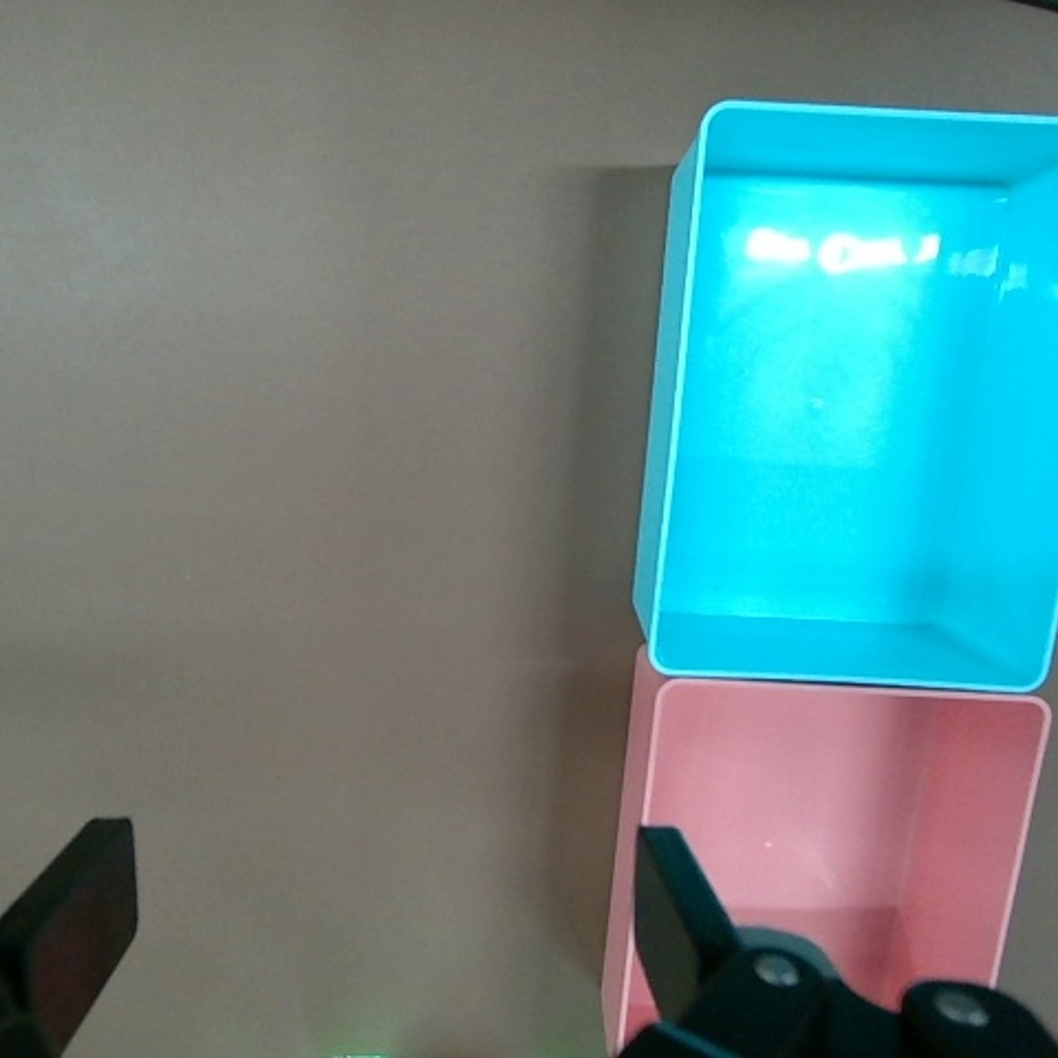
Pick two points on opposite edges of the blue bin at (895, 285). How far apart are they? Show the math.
Real size ≈ 32.5 cm
Edges: (861, 682), (915, 112)
Size in pixels = sqrt((915 - 861)^2 + (682 - 112)^2) = 573 px
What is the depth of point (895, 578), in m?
0.598
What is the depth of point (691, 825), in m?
0.635
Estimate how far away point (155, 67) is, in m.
0.538
